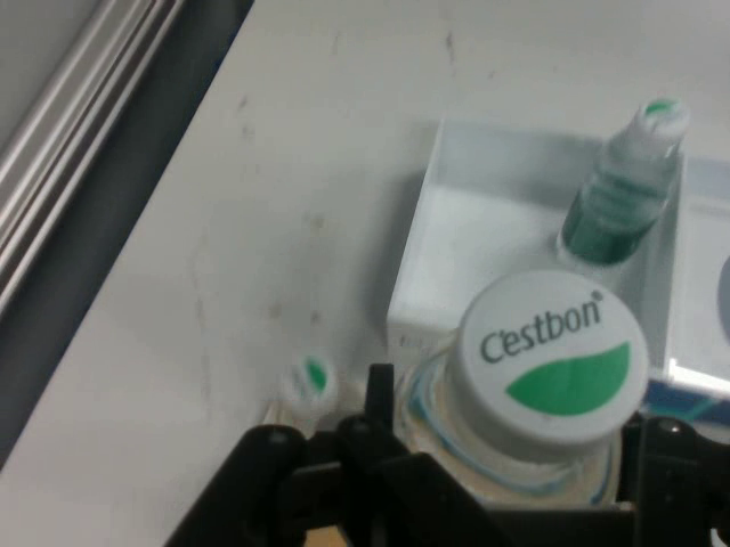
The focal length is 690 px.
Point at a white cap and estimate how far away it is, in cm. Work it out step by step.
Pixel: (657, 128)
Endpoints: (637, 110), (682, 139)
Apparent size = √((682 - 637)² + (139 - 110)²) = 54 px
Physical size ≈ 3.2 cm
Distance from the camera = focal length · physical size / apparent size = 690 · 3.2 / 54 = 40.9 cm
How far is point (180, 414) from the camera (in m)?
0.56
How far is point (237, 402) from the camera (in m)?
0.56
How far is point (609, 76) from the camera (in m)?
0.69
